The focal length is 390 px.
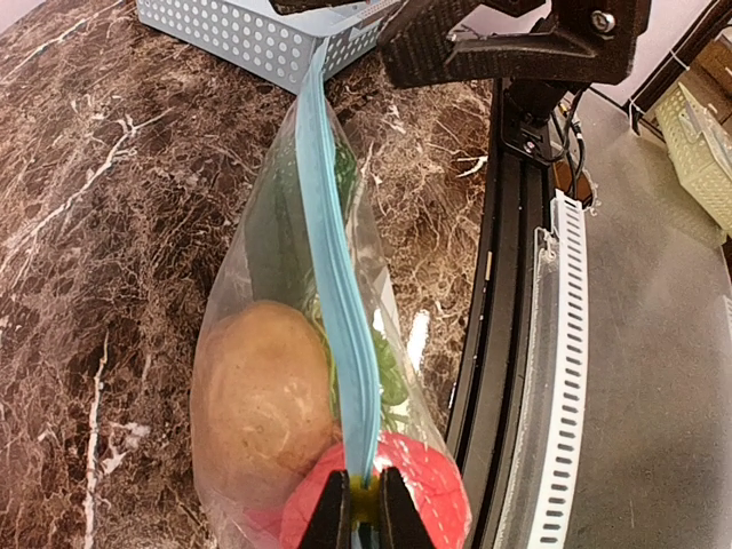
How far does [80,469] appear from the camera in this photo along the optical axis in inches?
7.28

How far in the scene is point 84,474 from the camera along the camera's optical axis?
0.604ft

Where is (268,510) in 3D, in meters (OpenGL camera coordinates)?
(-0.033, -0.088, -0.127)

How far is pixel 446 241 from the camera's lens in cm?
32.2

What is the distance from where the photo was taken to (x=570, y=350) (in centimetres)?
30.4

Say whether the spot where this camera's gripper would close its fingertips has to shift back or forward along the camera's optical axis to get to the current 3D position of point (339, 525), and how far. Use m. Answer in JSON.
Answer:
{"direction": "back", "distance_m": 0.026}

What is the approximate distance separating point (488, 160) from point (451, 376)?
236 millimetres

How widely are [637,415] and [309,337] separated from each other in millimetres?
344

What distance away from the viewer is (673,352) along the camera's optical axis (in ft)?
1.106

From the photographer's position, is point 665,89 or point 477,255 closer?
point 477,255

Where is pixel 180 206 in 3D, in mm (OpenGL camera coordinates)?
(-136, 54, -280)

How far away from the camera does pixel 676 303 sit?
372mm

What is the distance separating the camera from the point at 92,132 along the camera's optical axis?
290 mm

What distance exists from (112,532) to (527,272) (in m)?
0.378

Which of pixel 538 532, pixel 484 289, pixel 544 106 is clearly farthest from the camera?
pixel 544 106

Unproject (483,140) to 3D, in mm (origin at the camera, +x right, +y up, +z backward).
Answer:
(140, 149, -399)

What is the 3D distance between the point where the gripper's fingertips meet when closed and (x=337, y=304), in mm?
48

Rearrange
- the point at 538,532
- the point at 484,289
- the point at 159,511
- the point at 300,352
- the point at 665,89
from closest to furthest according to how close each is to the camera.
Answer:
the point at 300,352, the point at 159,511, the point at 538,532, the point at 484,289, the point at 665,89

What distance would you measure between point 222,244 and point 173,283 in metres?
0.046

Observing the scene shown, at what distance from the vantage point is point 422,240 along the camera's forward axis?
317 mm

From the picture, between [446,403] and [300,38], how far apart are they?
0.317 m

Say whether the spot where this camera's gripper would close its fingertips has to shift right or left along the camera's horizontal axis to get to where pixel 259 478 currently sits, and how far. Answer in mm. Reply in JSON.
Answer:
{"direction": "left", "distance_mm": 37}

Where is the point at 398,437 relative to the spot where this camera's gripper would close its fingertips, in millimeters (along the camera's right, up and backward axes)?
(11, 2, -28)

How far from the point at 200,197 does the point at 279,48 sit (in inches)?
6.24

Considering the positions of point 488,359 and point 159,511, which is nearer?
point 159,511

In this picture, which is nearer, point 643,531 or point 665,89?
point 643,531

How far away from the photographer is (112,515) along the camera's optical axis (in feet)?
0.586
